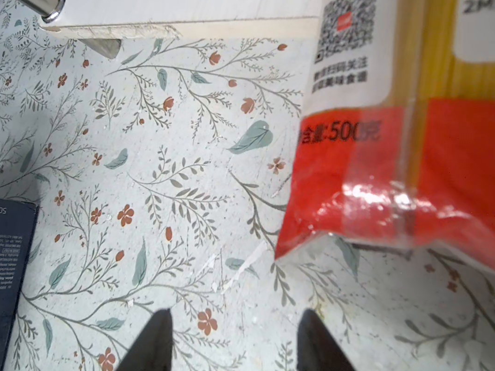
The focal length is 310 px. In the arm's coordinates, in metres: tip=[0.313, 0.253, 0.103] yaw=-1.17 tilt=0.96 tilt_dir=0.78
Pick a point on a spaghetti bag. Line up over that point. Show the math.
Spaghetti bag: pixel (453, 144)
Spot straight below the gripper: (310, 309)
Offset right in the picture ≈ 0.066 m
Offset up in the picture ≈ 0.040 m
Picture right, in the arm's axes = (cos(yaw), sin(yaw)) = (cos(-1.17), sin(-1.17)) = (0.390, -0.921)
Picture up, in the arm's axes = (-sin(yaw), cos(yaw)) = (0.921, 0.390)
Move = offset right * picture right + offset up * picture up = 0.066 * (0.390, -0.921) + 0.040 * (0.921, 0.390) = (0.063, -0.045) m
Goal = tip + move = (0.313, 0.253) + (0.063, -0.045) = (0.376, 0.208) m
Length of the move = sqrt(0.063^2 + (-0.045)^2) = 0.077 m
Already lined up (within 0.02 m)? 0.077 >= 0.02, so no
